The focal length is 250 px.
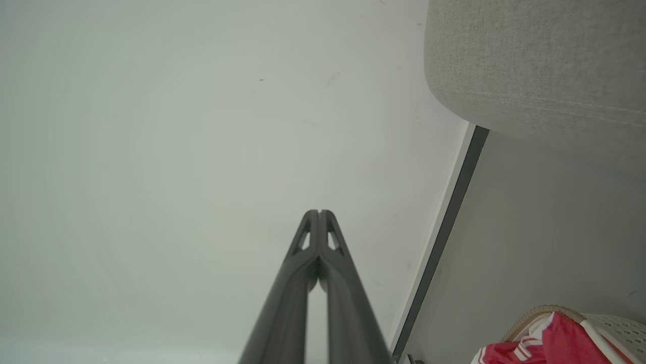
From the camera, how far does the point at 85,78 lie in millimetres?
522

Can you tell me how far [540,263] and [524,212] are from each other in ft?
0.377

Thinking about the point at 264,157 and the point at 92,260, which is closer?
the point at 264,157

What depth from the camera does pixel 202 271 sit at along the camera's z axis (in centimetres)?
78.9

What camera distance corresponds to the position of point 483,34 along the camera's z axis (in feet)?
0.694

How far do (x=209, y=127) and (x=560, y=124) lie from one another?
2.063ft

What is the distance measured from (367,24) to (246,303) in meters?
0.898

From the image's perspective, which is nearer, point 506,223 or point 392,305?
point 506,223

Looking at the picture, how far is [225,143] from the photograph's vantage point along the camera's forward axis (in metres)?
0.616

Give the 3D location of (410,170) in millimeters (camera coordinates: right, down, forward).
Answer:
(249, -88, 683)

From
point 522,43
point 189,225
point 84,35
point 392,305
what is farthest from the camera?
point 392,305

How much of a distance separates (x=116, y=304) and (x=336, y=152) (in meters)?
0.908

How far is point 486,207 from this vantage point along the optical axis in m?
0.645

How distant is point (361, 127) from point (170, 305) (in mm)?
861

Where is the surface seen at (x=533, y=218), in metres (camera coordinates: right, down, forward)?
(0.457, 0.035, 0.509)

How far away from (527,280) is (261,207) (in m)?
0.665

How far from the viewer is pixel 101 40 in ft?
1.618

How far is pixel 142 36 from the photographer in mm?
499

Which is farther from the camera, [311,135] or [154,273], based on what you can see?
[154,273]

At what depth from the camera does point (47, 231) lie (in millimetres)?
677

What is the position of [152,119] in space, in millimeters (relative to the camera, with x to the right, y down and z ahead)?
(-400, -196, 575)

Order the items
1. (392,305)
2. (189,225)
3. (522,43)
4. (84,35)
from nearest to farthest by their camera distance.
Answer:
(522,43) → (84,35) → (189,225) → (392,305)

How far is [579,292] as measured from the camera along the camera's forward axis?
0.407m
